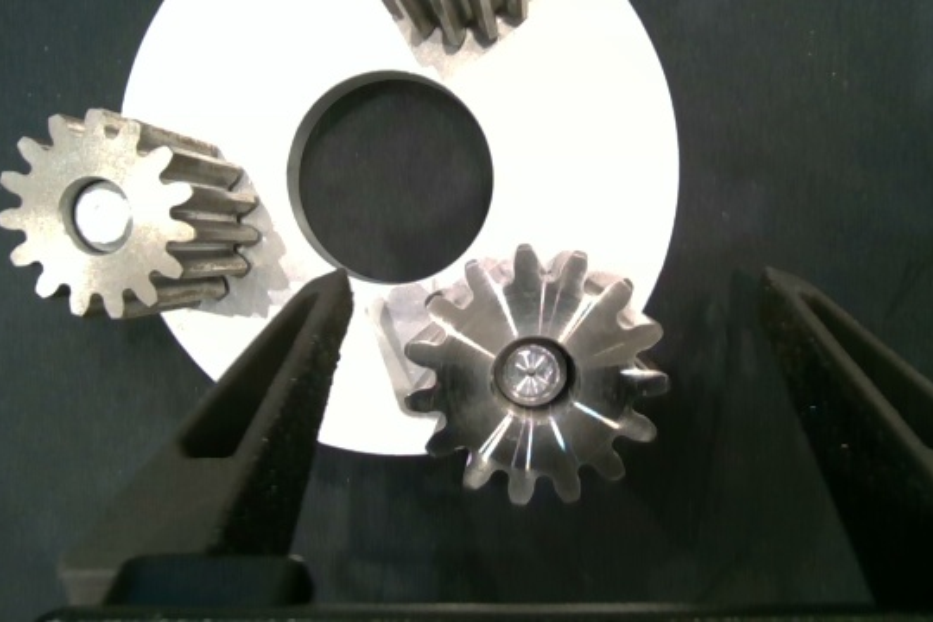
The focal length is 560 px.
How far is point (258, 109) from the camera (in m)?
0.132
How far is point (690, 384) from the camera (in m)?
0.141
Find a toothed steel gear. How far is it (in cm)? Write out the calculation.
Pixel: (534, 339)
Edges: (436, 374), (662, 374)
Size in the image = 662 - 436 = 226 px
Physical size ~ 4.4 cm
Distance from the camera = focal length * physical size / size in the image = 560 * 4.4 / 226 = 10.9 cm
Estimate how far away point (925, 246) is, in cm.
13.4
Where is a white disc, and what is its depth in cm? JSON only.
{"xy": [246, 63], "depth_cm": 13.0}
